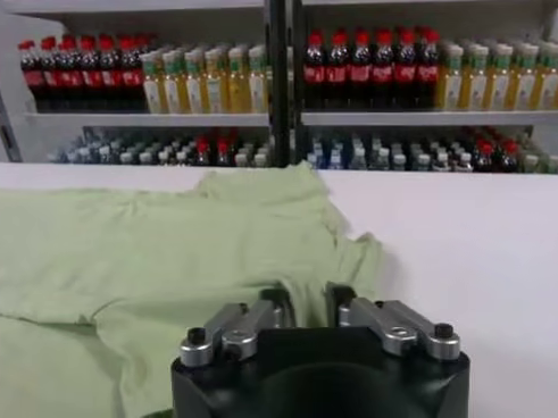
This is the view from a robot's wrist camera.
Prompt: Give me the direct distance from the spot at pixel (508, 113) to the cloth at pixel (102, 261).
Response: approx. 1.22 m

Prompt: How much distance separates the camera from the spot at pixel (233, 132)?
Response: approx. 1.49 m

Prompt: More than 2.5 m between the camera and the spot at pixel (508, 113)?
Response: no

